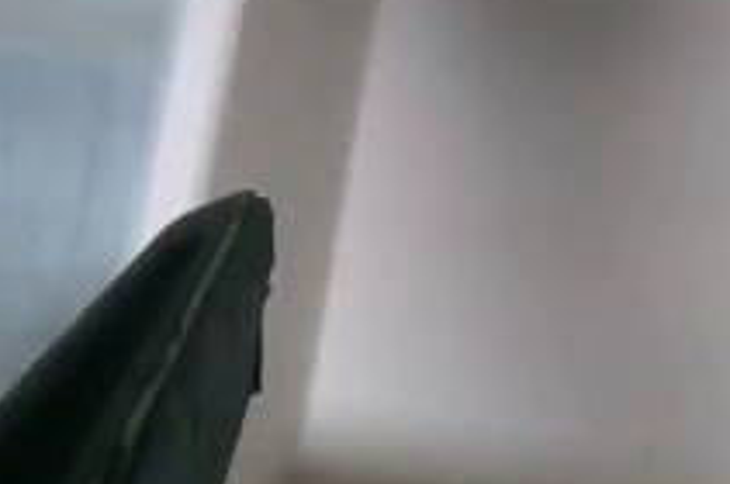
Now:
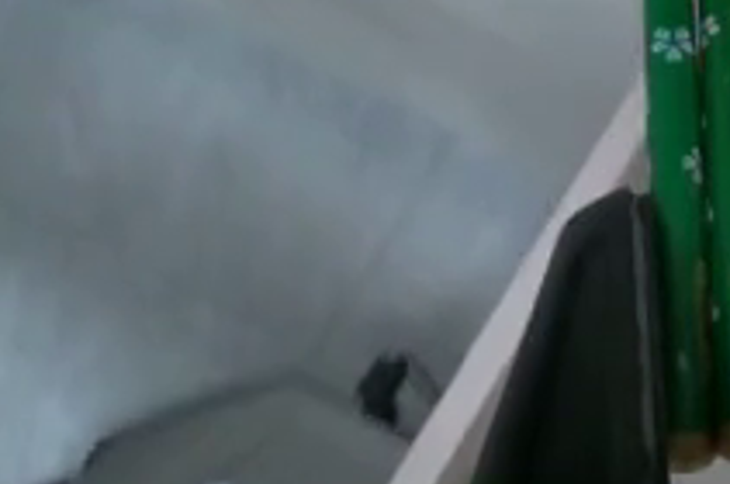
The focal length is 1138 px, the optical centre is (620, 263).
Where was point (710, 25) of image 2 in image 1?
moved
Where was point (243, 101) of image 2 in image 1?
out of view
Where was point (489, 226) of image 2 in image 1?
hidden
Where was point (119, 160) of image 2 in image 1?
out of view
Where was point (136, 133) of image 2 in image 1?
out of view
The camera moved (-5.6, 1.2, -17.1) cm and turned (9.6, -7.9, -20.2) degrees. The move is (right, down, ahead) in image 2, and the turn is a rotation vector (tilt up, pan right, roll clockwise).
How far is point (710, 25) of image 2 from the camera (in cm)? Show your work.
Match in image 1: it moved, so can't triangulate
Estimated depth ≈ 13.2 cm
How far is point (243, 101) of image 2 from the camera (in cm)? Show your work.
Match in image 1: out of view, so can't triangulate
Estimated depth ≈ 113.8 cm
